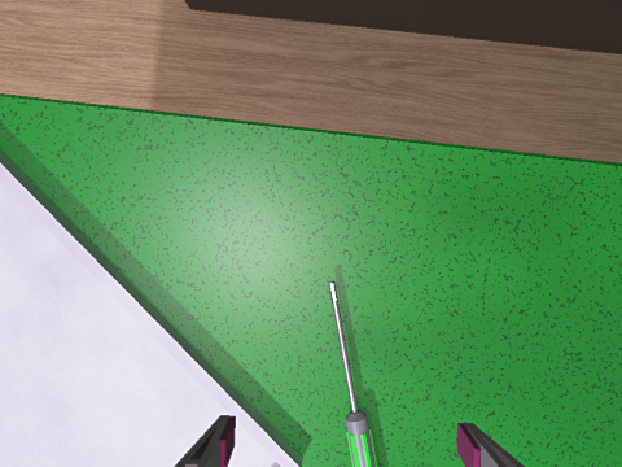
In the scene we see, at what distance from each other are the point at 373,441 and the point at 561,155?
35.96 inches

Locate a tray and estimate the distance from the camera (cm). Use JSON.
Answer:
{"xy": [36, 339], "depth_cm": 26.4}

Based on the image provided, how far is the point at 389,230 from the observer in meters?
0.258

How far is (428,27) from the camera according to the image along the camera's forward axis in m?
0.954

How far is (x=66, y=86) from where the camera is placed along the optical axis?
1017mm

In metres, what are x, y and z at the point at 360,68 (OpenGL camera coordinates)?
(0.104, 0.343, -0.995)

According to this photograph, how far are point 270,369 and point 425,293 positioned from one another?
9.4 centimetres

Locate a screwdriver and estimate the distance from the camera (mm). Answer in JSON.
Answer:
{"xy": [355, 417], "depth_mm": 252}

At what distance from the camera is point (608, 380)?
0.257 meters

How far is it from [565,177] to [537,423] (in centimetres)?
13.3

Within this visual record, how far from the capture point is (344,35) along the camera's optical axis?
99.3 centimetres

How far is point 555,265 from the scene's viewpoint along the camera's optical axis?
0.839 ft

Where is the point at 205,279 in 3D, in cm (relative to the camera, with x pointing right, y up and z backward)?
(-5.8, -2.5, -26.2)

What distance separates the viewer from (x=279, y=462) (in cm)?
25.3

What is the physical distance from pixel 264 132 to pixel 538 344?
7.31 inches

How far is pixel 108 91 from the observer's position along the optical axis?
1.014 metres
